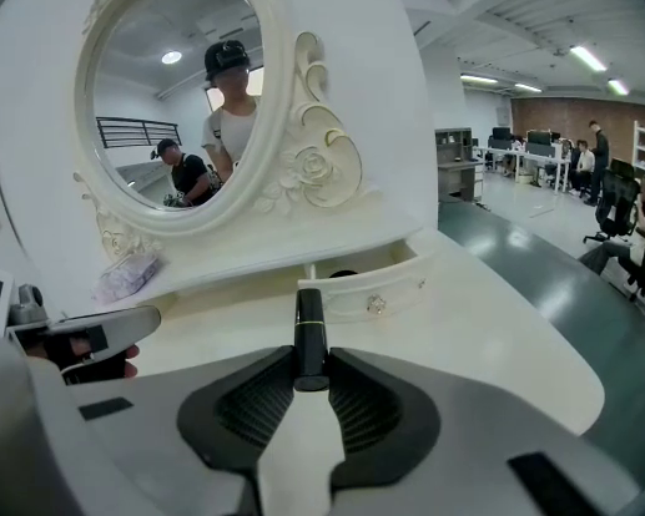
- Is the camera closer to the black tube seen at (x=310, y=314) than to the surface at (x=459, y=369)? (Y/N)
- Y
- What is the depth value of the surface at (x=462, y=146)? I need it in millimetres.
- 2612 millimetres
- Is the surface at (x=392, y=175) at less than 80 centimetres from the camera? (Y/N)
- Y
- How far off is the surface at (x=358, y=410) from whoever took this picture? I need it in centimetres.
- 7.5 centimetres
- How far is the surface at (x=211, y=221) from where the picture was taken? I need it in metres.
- 0.324 metres
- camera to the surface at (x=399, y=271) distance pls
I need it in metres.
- 0.206 metres
